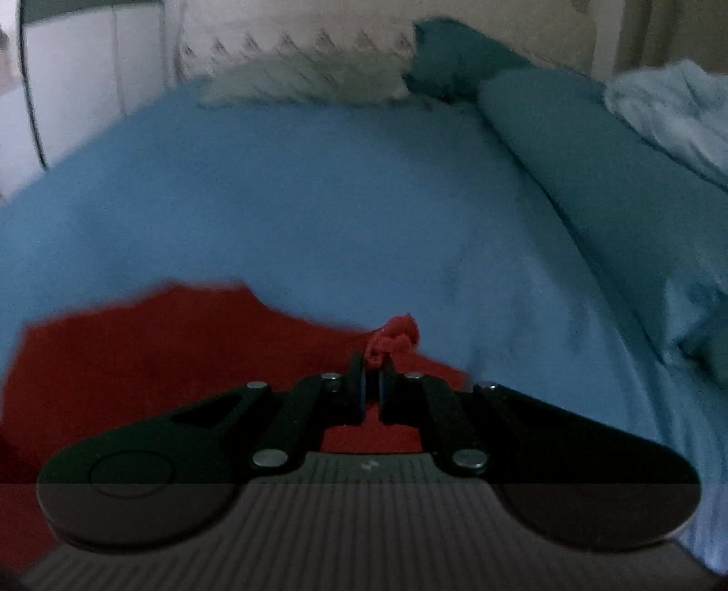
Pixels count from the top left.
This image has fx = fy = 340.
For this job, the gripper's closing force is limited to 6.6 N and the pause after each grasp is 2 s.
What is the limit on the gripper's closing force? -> The closing force is limited to 6.6 N.
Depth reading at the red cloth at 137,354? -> Approximately 9.2 inches.
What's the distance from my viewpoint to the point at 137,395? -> Approximately 8.1 inches.
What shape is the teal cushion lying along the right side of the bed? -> It is long and rounded, like a bolster.
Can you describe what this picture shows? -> A dark two-jawed gripper pinches a red cloth above a bed with a blue sheet, with pillows and a pale headboard at the far end.
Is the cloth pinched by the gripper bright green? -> No, the cloth pinched by the gripper is red.
